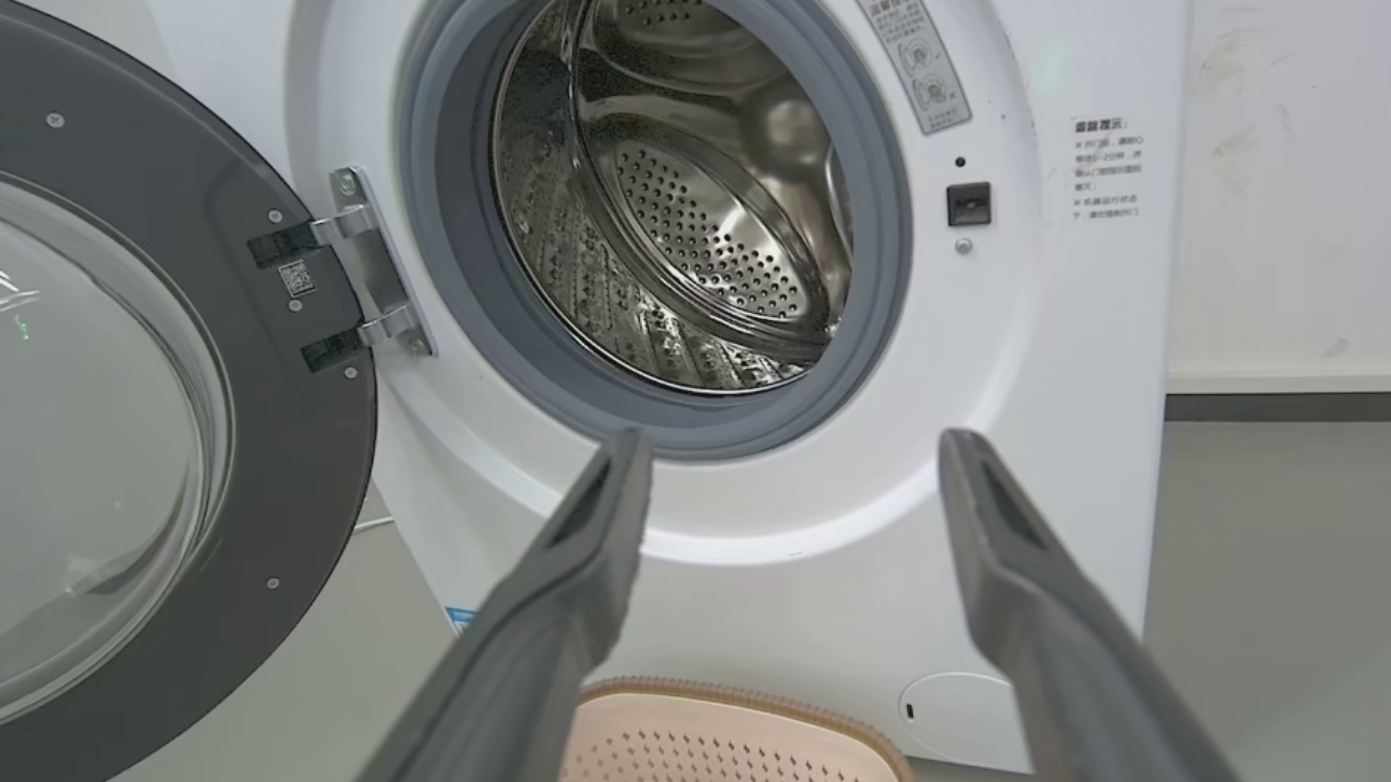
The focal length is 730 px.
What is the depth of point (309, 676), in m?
0.862
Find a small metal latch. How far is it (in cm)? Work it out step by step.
Position in the image: (350, 235)
Edges: (330, 185), (392, 339)
Apparent size = √((392 - 330)² + (339 - 185)²) = 166 px
Physical size ≈ 11.2 cm
Distance = focal length × physical size / apparent size = 730 × 11.2 / 166 = 49.3 cm
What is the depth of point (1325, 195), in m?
0.808
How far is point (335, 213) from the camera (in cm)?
51.0
